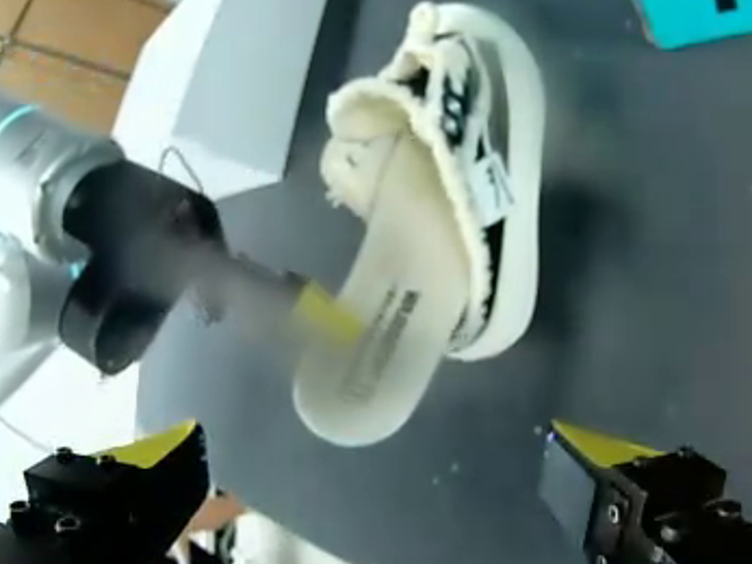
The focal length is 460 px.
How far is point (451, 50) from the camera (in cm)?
26.0
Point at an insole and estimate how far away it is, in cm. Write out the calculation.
Location: (360, 391)
Endpoints: (348, 279), (453, 324)
Size in the image = √((453 − 348)² + (324 − 279)²) = 114 px
True size ≈ 6.1 cm
Depth = focal length × true size / size in the image = 460 × 6.1 / 114 = 24.6 cm
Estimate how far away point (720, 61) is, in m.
0.202
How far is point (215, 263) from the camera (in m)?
0.238
